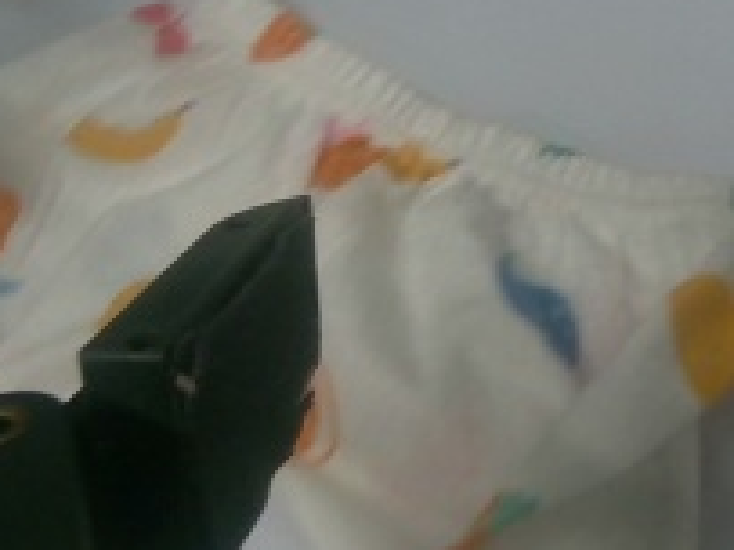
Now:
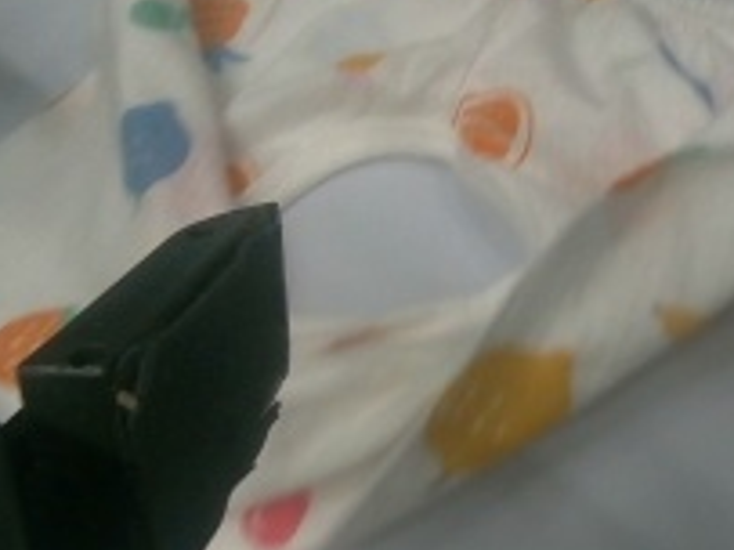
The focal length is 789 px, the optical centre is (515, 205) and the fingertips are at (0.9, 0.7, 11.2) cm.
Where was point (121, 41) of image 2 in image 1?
out of view
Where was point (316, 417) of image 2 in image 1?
out of view
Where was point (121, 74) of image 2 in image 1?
out of view
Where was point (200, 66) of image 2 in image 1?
out of view
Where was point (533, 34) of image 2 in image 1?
[342, 263]
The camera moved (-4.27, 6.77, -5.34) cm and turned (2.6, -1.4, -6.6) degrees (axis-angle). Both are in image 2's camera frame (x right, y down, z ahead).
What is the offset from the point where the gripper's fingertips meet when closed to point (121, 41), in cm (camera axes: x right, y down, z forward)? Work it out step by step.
Match in image 1: out of view, so can't triangulate
Estimated depth ≈ 24.0 cm
Right of the camera = (x - centre x) × depth / focal length = (121 - 515) × 24.0 / 789 = -12.0 cm
Down from the camera = (y - centre y) × depth / focal length = (41 - 205) × 24.0 / 789 = -5.0 cm
From the fingertips = (right, down, depth) - fingertips = (-12.0, -5.0, 24.0) - (0.9, 0.7, 11.2) = (-12.9, -5.7, 12.8) cm
Between the fingers? no
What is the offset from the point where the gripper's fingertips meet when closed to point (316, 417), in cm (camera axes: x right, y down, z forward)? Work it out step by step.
Match in image 1: out of view, so can't triangulate
Estimated depth ≈ 18.6 cm
Right of the camera = (x - centre x) × depth / focal length = (316 - 515) × 18.6 / 789 = -4.7 cm
Down from the camera = (y - centre y) × depth / focal length = (417 - 205) × 18.6 / 789 = 5.0 cm
From the fingertips = (right, down, depth) - fingertips = (-4.7, 5.0, 18.6) - (0.9, 0.7, 11.2) = (-5.6, 4.3, 7.4) cm
Between the fingers? no
